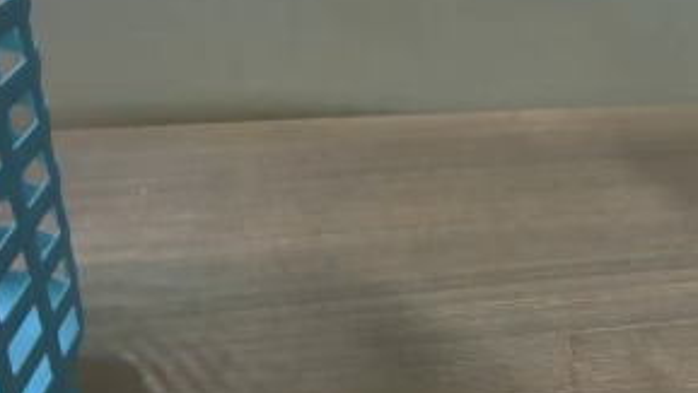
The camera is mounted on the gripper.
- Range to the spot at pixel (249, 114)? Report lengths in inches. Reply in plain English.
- The z-distance from the camera to the spot at pixel (249, 114) is 25.6 inches.
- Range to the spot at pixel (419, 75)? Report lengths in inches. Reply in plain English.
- The z-distance from the camera to the spot at pixel (419, 75) is 24.4 inches.
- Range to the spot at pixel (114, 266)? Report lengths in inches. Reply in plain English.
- The z-distance from the camera to the spot at pixel (114, 266) is 18.6 inches.
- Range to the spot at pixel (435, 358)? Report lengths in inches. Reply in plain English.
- The z-distance from the camera to the spot at pixel (435, 358) is 14.6 inches.
